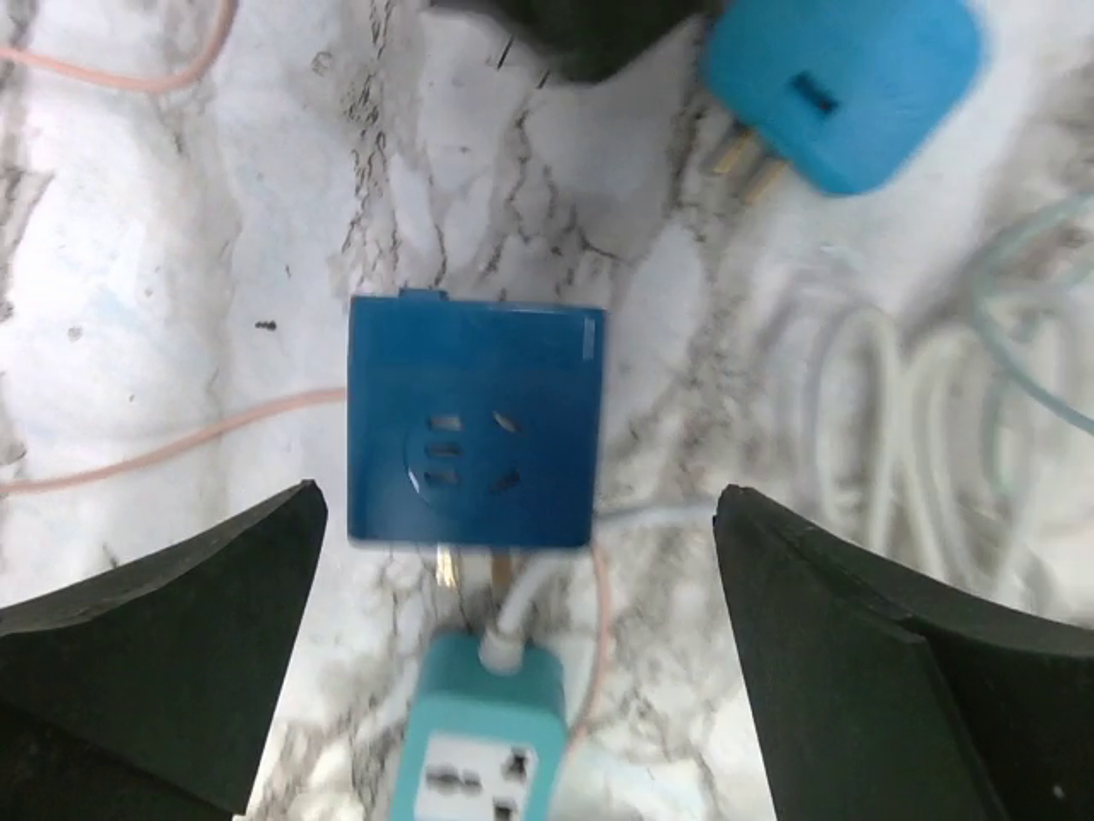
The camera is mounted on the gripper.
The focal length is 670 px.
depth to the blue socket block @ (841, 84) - 17.8 centimeters
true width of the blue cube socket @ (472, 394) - 5.7 centimeters
